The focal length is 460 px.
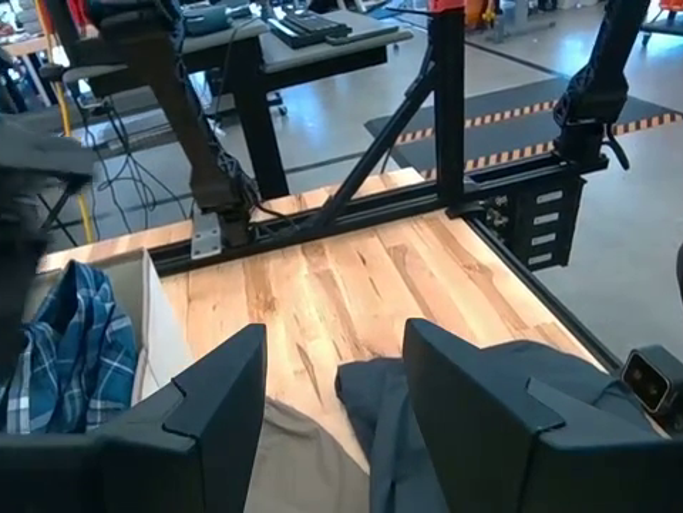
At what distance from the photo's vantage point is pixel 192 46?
0.97 meters

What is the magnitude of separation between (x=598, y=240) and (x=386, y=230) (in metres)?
1.34

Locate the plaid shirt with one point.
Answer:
[29, 358]

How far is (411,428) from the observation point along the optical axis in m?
0.44

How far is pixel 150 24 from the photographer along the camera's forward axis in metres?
0.48

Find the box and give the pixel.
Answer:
[167,335]

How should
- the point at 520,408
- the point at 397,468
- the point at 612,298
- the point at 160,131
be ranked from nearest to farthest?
the point at 520,408
the point at 397,468
the point at 612,298
the point at 160,131

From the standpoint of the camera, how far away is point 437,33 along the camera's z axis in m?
0.64

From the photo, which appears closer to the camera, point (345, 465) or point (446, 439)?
point (446, 439)

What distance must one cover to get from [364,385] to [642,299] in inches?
53.45

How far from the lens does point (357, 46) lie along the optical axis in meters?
1.09

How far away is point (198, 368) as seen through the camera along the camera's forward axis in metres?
0.07

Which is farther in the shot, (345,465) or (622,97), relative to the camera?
(622,97)

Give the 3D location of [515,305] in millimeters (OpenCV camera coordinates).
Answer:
(214, 61, 591)

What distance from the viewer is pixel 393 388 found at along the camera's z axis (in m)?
0.48

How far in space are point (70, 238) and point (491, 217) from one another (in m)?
2.41

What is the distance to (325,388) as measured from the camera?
520 mm

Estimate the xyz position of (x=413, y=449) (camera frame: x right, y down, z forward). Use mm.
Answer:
(64, 175, 424)

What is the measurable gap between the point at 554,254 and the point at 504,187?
0.19 m
